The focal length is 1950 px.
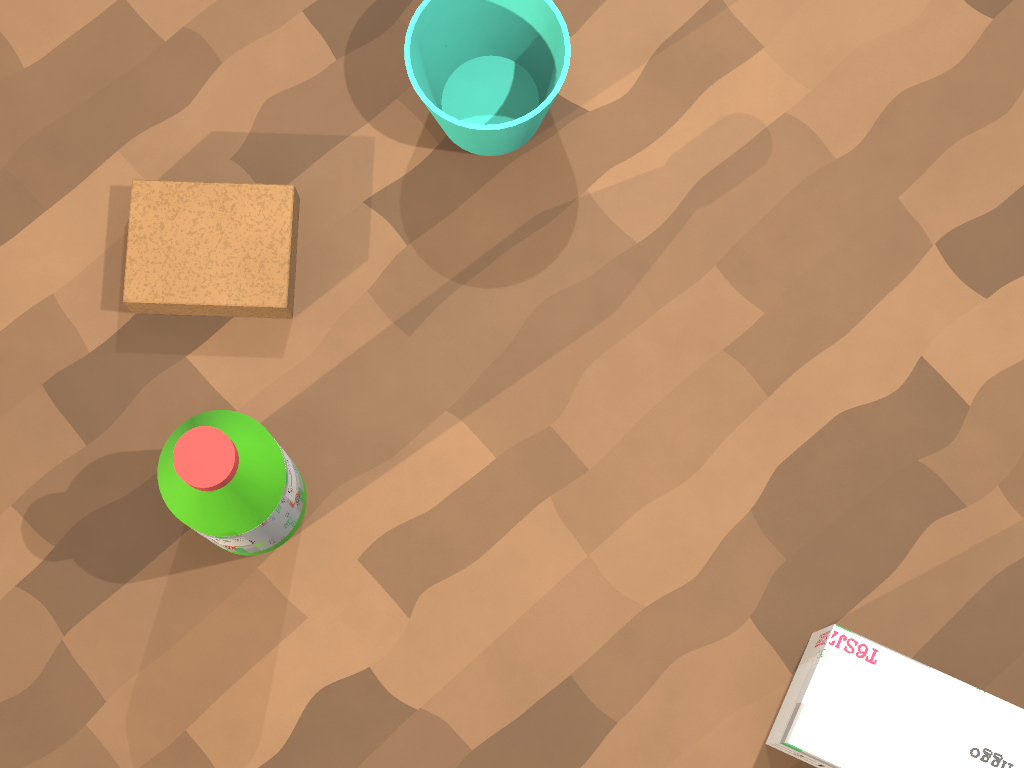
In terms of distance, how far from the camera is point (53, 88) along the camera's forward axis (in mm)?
1137

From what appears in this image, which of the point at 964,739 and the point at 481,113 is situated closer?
the point at 964,739

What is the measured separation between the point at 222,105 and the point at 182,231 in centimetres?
9.0

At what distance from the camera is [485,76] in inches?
44.59

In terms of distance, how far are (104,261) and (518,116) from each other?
25.3 centimetres

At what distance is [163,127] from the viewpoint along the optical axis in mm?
1132

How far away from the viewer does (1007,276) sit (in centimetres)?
111.2

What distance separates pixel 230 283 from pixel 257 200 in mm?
50

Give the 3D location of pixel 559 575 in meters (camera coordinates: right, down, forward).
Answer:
(0.026, 0.106, 1.083)

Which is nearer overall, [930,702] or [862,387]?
[930,702]

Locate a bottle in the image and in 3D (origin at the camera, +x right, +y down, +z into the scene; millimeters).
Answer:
(232,482), at (-137, 48, 951)

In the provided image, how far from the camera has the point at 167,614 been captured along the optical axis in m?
1.080

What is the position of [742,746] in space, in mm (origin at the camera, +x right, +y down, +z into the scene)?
(126, 198, 1065)

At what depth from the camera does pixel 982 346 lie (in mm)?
1105

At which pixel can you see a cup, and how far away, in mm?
(487, 68), 1133 mm

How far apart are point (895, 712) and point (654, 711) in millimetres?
142

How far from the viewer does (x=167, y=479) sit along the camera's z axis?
0.970m

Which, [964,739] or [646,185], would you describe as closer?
[964,739]

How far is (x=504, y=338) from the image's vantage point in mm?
1108
